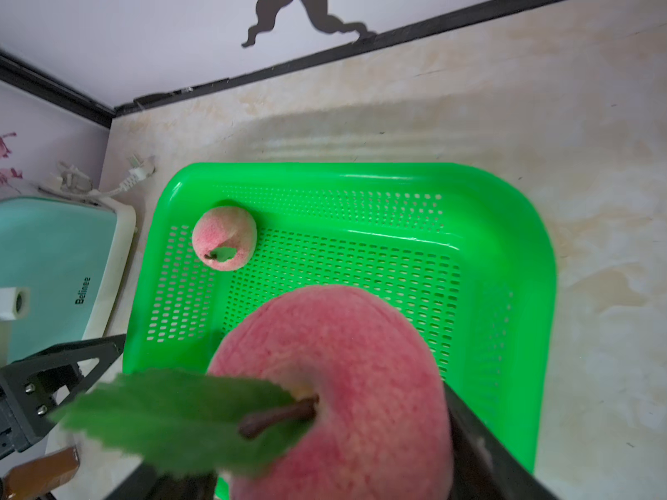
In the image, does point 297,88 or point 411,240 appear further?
point 297,88

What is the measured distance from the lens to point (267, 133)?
0.394 m

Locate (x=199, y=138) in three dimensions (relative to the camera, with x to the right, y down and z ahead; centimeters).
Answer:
(-22.7, -17.6, 46.0)

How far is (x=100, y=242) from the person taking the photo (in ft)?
1.474

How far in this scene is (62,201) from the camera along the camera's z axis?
40.7 cm

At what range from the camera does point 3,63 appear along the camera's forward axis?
476 millimetres

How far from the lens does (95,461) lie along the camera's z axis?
0.469 meters

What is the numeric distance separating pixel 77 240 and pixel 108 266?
60mm

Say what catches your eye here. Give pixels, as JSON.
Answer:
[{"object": "pink peach", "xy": [344, 388]}]

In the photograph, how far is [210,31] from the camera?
38.8cm

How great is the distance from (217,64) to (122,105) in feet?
1.032

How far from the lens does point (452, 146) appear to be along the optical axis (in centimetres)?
28.1

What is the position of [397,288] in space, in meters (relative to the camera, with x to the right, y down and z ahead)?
(0.064, 0.036, 0.286)

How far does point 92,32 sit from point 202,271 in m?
0.404

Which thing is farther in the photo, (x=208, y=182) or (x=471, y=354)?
(x=208, y=182)

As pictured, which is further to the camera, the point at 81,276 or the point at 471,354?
the point at 81,276

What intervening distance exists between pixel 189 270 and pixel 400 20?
0.389m

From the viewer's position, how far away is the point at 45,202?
38.8 centimetres
